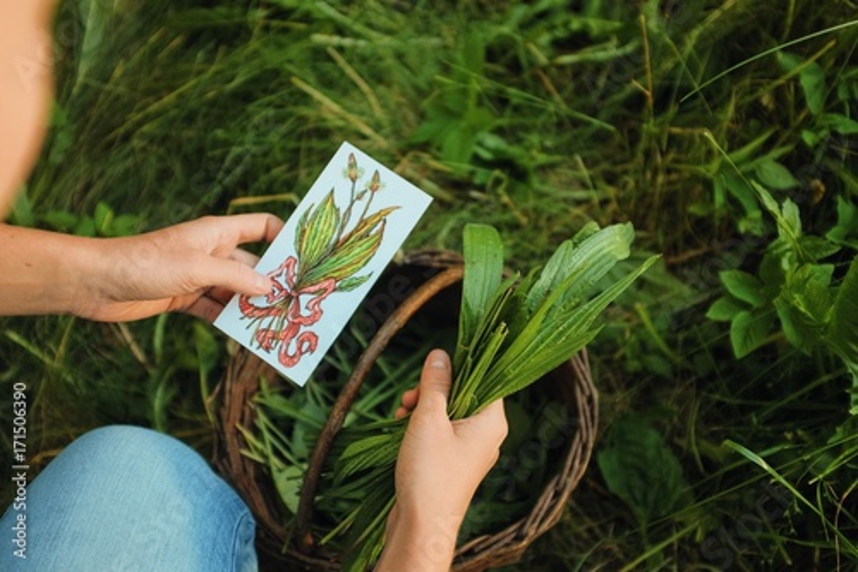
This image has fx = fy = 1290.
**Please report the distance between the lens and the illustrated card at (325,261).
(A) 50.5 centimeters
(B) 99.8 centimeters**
B

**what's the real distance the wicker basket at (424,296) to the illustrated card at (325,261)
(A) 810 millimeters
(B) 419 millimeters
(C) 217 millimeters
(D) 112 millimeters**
D

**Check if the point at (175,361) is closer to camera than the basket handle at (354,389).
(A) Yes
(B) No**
B

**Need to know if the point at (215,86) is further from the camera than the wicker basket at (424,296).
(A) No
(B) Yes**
B

